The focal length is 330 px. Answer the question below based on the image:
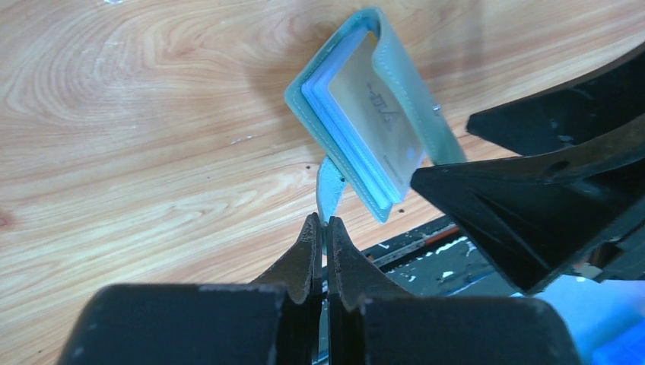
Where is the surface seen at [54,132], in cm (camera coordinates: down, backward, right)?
(-2.6, -16.1, -13.6)

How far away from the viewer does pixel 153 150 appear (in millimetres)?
181

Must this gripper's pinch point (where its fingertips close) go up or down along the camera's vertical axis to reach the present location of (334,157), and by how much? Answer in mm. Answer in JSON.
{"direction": "up", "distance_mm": 32}

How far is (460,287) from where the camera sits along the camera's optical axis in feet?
1.110

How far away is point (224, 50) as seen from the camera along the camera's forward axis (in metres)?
0.175

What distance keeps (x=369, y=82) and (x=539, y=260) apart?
0.113 meters

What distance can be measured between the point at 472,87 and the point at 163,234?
238 mm

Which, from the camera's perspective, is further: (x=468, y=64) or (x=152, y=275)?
(x=468, y=64)

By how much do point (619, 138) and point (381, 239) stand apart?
184 mm

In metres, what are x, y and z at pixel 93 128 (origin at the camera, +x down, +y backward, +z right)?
(-0.030, -0.166, -0.120)

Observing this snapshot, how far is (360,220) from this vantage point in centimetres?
25.6

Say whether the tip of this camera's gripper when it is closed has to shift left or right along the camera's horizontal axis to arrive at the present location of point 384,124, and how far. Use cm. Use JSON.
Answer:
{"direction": "right", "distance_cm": 3.1}

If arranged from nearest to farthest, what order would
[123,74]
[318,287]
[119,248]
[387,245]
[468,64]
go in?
[318,287] < [123,74] < [119,248] < [468,64] < [387,245]

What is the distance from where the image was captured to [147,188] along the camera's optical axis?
0.188 meters

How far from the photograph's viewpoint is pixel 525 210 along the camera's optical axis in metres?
0.141

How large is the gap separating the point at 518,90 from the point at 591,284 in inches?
14.03

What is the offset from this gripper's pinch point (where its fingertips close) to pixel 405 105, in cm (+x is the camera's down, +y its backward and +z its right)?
(-5.6, -1.0, 3.9)

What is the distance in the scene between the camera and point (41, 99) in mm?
154

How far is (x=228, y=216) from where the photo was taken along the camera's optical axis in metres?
0.213

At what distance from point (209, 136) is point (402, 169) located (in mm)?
112

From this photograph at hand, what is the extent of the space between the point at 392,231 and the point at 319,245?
0.175 meters

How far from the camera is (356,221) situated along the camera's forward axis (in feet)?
0.835

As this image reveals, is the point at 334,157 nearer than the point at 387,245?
Yes

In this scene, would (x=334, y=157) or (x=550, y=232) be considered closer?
(x=550, y=232)

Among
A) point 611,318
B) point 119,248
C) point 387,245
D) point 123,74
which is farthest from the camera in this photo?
point 611,318

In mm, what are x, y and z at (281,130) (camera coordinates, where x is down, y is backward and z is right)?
(-34, -204, -29)

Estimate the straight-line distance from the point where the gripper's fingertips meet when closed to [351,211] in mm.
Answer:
101
